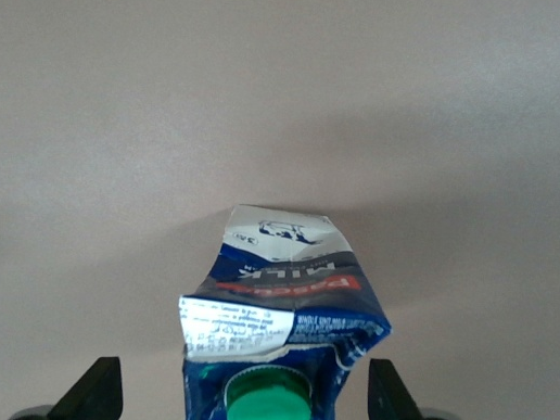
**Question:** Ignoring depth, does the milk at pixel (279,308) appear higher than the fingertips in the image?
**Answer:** yes

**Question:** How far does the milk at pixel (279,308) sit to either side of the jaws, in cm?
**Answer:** 1.3 to the right

